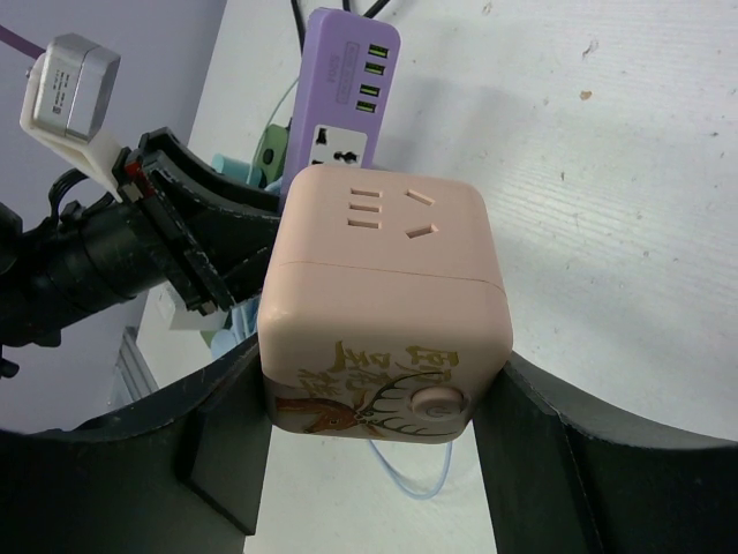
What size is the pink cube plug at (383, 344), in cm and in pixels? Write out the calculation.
Real size ≈ 7.4 cm
Endpoints: (375, 439), (399, 173)
Apparent size = sqrt((399 - 375)^2 + (439 - 173)^2) = 267 px
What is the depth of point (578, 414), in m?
0.077
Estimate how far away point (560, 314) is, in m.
0.258
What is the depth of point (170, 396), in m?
0.089
